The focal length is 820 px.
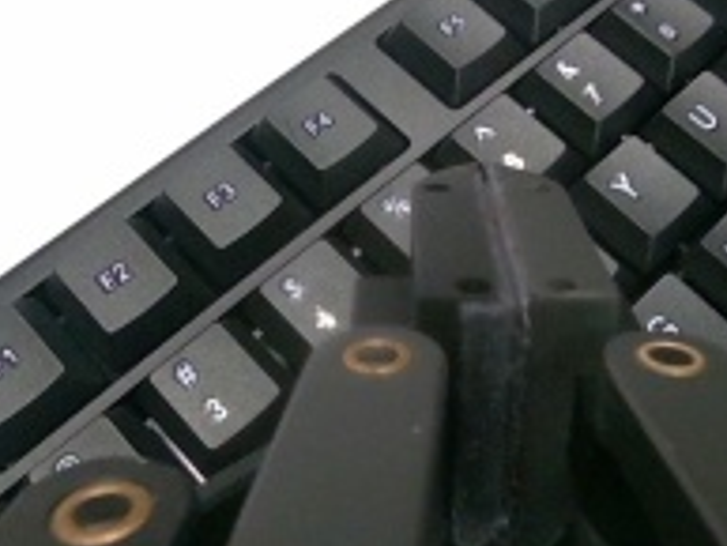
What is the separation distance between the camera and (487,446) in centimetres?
8.6

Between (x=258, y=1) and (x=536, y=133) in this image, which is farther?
(x=258, y=1)

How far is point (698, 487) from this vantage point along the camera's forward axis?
0.060 m

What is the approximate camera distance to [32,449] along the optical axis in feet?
0.360

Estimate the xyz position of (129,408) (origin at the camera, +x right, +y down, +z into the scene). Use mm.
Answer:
(-31, 18, 111)

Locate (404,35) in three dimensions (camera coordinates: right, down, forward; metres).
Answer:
(0.007, -0.039, 0.136)

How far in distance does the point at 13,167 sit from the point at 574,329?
0.365 ft

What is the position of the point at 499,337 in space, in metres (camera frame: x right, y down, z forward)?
(0.014, 0.006, 0.082)

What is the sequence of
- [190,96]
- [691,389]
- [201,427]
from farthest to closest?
[190,96]
[201,427]
[691,389]

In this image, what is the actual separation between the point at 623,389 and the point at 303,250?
5.8 cm

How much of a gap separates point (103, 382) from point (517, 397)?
60mm

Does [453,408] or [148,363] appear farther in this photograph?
[148,363]

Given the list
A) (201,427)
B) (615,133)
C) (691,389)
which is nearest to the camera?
(691,389)

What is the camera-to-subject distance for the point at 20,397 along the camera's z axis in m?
0.110

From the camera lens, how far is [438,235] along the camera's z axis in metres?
0.093

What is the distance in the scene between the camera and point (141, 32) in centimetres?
16.5

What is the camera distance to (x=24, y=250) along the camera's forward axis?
0.143m

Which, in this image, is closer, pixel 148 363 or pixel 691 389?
pixel 691 389

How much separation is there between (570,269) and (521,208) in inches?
0.54

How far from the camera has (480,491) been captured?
88 millimetres

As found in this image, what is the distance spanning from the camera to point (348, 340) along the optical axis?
81 millimetres
